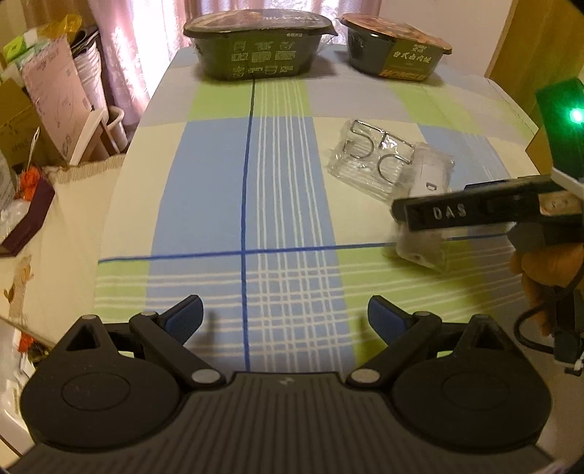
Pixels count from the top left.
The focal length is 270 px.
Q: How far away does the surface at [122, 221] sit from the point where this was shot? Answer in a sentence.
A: Along the camera's viewing axis, the surface at [122, 221] is 8.2 in out.
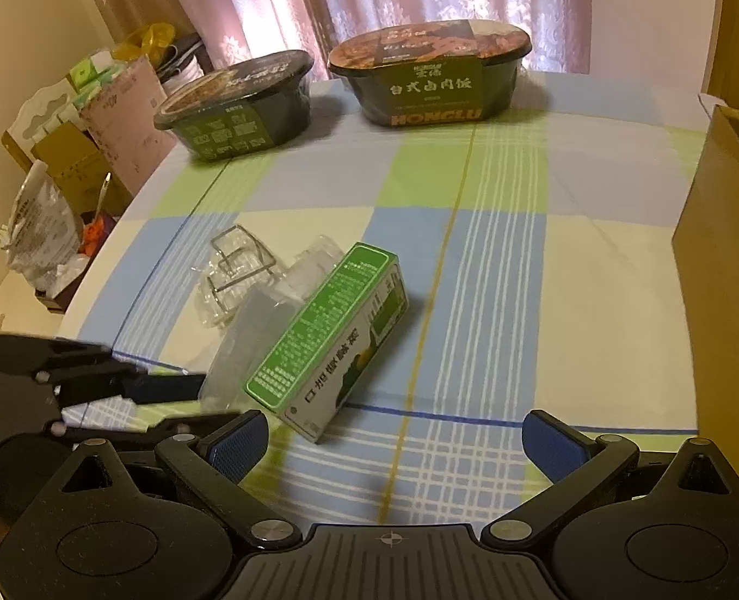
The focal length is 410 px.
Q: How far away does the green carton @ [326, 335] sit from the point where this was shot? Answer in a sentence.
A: Along the camera's viewing axis, the green carton @ [326, 335] is 8.5 in out.
